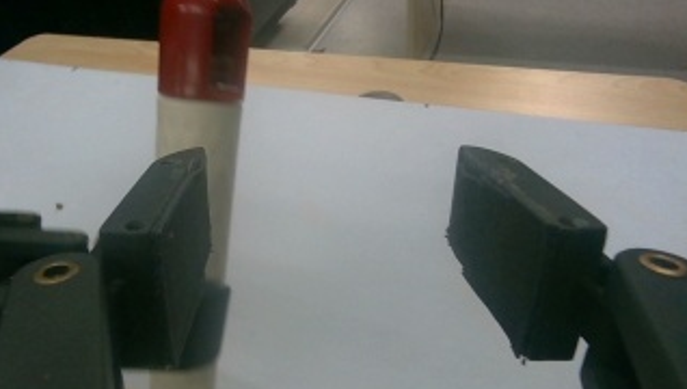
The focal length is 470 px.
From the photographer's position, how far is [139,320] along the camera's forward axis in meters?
0.070

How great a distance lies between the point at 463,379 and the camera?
0.776 ft

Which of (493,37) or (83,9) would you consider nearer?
(83,9)

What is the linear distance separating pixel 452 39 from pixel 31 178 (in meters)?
1.588

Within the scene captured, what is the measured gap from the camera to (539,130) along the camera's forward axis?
1.191 feet

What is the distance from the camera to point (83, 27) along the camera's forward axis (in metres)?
1.216

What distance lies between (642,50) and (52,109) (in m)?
1.799

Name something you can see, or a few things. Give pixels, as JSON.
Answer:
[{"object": "handle", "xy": [223, 132]}]

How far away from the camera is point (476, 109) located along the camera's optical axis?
42.0cm

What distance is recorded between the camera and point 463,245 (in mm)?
103

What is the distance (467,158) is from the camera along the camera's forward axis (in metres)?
0.101

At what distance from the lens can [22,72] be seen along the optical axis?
0.519 m

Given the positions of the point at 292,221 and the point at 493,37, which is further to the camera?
the point at 493,37

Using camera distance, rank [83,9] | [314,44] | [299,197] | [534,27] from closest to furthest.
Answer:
[299,197] → [83,9] → [534,27] → [314,44]

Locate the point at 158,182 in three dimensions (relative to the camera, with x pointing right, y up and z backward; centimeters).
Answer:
(-3.3, 0.2, -8.2)

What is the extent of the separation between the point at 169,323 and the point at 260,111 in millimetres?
358

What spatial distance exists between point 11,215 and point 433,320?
0.204 metres

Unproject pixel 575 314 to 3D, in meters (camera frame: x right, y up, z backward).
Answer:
(0.038, -0.020, -0.081)
